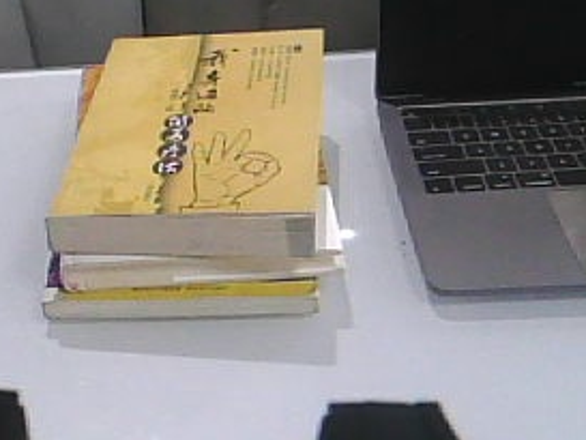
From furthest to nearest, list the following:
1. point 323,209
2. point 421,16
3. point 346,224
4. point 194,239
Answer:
point 421,16 → point 346,224 → point 323,209 → point 194,239

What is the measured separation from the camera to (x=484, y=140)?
70.9cm

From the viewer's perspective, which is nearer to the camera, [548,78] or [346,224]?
[346,224]

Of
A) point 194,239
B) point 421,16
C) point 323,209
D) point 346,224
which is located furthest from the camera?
point 421,16

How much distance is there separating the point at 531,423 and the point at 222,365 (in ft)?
0.509

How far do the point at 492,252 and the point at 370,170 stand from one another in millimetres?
117

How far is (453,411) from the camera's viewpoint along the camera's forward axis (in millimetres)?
527

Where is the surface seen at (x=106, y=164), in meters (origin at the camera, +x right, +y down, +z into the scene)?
(-0.106, -0.032, 0.593)

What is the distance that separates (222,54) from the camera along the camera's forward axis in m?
0.693

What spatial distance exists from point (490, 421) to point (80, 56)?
0.683 m

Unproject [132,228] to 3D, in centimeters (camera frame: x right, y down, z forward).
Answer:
(-8.6, 0.5, 55.5)

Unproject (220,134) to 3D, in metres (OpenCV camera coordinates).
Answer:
(-0.042, -0.050, 0.611)

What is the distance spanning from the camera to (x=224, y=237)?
0.555 meters

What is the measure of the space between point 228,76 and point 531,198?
20.0 centimetres

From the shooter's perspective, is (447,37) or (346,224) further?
(447,37)

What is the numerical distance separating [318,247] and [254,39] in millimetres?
196

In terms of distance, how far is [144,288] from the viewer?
1.881ft

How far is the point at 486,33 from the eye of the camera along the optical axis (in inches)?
29.07

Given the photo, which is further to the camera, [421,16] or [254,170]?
[421,16]

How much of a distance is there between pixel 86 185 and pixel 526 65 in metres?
0.337

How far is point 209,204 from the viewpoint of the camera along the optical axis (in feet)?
1.819

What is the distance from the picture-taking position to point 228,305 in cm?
57.7

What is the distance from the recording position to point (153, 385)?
540mm
